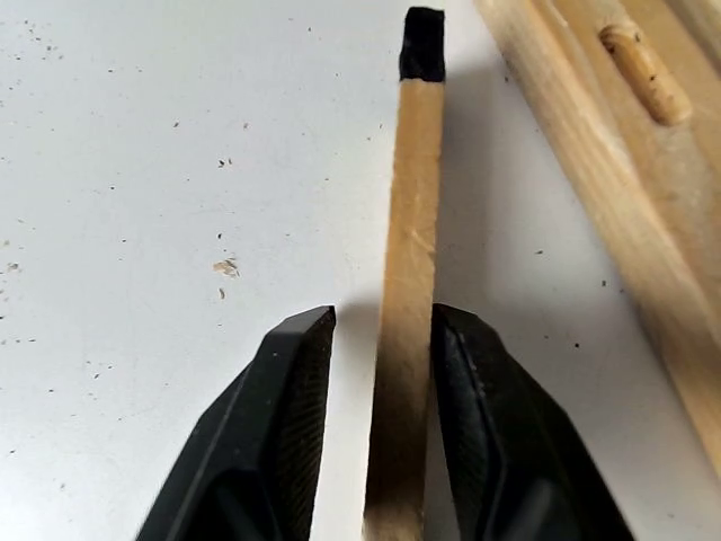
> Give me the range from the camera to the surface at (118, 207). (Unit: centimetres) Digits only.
11.7
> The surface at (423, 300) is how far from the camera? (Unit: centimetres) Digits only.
8.2
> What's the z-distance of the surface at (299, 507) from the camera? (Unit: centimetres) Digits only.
6.7
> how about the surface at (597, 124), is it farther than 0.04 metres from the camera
Yes.
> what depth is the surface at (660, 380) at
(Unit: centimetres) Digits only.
10.2
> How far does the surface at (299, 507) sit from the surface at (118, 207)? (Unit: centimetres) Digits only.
11.3
